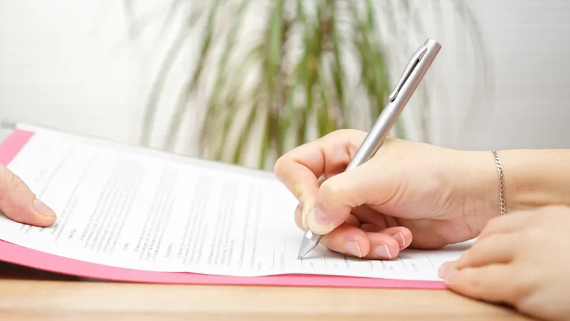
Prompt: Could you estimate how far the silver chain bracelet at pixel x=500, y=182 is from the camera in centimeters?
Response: 47.6 centimetres.

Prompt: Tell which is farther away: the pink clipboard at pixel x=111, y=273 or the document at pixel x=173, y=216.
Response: The document.

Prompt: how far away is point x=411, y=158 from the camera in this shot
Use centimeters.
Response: 47.6 centimetres.

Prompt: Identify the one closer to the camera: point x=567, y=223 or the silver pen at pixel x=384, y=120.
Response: Point x=567, y=223.

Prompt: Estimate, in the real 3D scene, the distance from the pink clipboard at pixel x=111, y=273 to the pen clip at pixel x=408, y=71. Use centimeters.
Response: 19.4 centimetres.

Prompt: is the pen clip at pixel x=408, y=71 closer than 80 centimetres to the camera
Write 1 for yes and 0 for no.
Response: 1

